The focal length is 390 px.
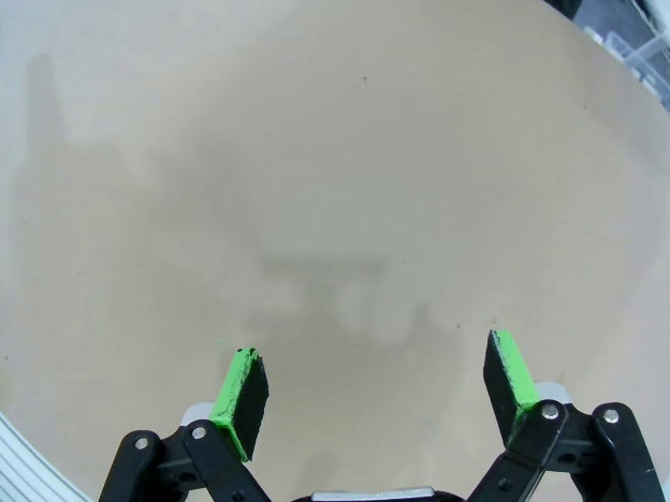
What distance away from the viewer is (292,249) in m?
0.248

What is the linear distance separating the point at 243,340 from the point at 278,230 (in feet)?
0.245

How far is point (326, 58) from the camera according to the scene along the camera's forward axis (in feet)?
0.872

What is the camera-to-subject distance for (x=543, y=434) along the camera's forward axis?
0.239 ft

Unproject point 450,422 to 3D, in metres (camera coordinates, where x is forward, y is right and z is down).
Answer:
(0.240, 0.079, 0.117)

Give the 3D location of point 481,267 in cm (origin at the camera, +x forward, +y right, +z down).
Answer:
(25.4, 10.1, 1.1)

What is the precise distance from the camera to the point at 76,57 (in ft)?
0.837

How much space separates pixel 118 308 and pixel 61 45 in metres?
0.251

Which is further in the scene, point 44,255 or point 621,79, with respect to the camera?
point 621,79

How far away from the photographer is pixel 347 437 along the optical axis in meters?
0.236

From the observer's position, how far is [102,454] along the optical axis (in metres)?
0.223

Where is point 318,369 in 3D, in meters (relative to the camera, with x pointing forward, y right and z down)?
(0.240, -0.011, 0.076)

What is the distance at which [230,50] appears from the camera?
26.2 cm

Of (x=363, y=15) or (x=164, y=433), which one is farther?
(x=363, y=15)

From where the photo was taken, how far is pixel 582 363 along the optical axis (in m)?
0.251

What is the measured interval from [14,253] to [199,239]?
16.6 cm

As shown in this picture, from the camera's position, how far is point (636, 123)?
0.282m

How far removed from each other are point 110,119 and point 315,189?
0.556 ft

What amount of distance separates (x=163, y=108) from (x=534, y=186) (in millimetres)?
282

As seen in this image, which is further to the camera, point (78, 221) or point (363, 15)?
point (363, 15)

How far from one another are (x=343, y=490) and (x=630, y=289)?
0.921 feet
